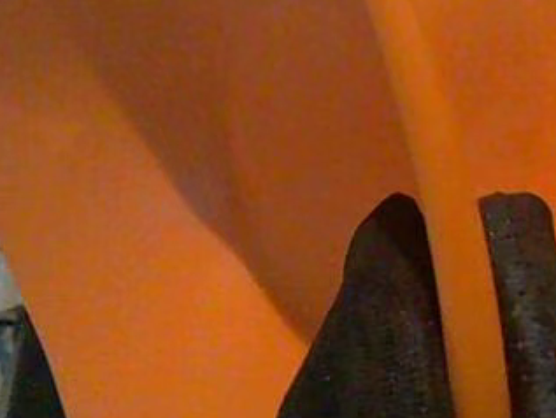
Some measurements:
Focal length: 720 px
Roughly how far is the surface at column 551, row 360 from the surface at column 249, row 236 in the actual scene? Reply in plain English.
I get 12.4cm.

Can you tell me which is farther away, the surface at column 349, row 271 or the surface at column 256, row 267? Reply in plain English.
It's the surface at column 256, row 267.

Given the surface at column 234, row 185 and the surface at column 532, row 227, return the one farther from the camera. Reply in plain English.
The surface at column 234, row 185 is further away.

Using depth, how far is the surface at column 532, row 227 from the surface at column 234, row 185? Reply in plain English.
11.5cm or so.

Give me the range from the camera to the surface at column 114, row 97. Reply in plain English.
I'd say 18.9cm.

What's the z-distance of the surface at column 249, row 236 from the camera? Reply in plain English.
Close to 17.7cm.

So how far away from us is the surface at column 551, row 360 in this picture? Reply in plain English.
The surface at column 551, row 360 sits about 5.7cm away.

